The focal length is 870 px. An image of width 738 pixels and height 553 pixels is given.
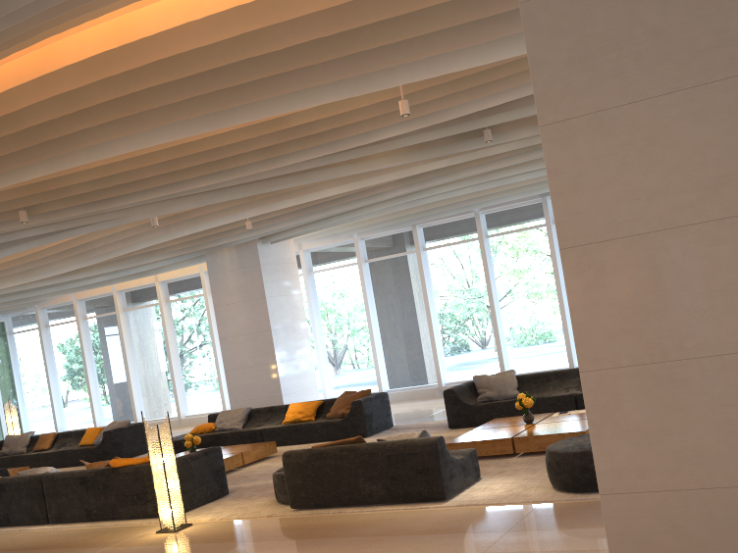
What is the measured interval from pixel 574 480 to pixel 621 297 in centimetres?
319

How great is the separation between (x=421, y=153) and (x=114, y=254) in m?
6.88

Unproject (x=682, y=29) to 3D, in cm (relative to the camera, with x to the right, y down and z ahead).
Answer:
(145, -114, 404)

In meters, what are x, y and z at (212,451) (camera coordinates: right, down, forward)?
(-1.74, 1.96, 9.70)

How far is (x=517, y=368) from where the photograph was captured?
664 inches

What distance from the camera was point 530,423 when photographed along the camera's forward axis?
9934mm

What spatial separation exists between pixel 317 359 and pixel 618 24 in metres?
15.1

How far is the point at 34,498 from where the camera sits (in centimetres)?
998

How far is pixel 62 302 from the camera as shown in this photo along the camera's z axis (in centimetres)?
2241

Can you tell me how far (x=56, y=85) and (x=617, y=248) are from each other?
15.7 ft

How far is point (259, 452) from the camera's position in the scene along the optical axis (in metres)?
12.2

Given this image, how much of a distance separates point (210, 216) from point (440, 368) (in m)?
6.38

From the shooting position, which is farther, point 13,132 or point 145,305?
point 145,305

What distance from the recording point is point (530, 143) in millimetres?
10637

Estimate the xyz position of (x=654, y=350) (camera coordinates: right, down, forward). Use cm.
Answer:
(138, 36, 413)

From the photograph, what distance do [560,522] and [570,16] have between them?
3.67m

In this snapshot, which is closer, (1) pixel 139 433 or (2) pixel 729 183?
(2) pixel 729 183

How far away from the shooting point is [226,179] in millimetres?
9801

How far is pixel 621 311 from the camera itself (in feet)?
13.8

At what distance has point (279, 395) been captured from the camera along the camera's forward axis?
1635cm

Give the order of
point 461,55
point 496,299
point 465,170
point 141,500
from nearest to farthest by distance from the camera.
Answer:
point 461,55 < point 141,500 < point 465,170 < point 496,299

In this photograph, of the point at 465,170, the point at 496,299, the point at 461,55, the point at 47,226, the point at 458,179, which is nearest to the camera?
the point at 461,55

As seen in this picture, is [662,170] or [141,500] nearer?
[662,170]
